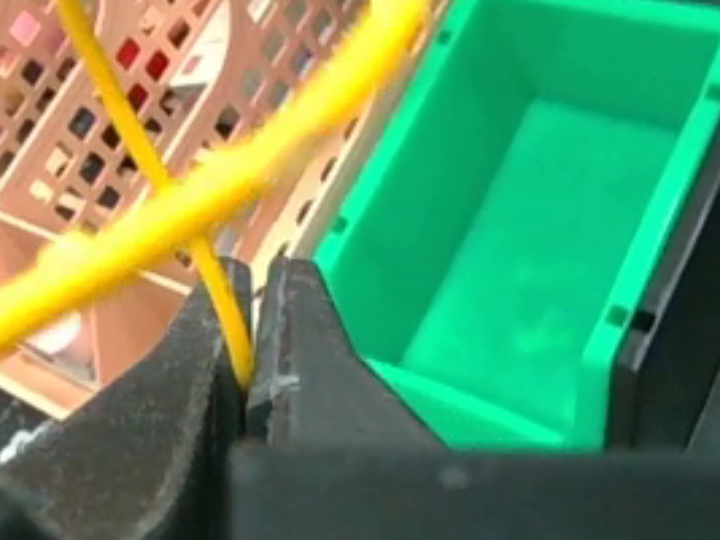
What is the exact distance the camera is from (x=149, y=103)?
0.577 metres

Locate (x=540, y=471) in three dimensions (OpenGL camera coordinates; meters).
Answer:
(0.005, -0.006, -0.035)

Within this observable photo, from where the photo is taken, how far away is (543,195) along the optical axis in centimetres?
50.4

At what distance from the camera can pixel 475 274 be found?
50.0 cm

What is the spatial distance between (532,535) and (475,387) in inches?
17.61

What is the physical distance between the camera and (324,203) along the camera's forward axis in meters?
0.443

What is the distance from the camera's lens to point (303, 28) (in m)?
0.528

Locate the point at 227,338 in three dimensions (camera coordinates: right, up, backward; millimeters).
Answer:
(-13, -6, -113)

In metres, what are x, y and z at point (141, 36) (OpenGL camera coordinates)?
(-0.107, 0.114, -0.559)

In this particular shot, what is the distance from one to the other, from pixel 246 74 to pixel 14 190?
0.118m

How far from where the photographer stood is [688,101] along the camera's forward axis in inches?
18.30

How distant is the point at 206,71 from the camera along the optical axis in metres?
0.557

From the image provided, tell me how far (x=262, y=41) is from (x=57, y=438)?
1.442ft

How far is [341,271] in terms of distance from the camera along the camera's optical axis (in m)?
0.441

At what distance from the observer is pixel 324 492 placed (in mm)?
34
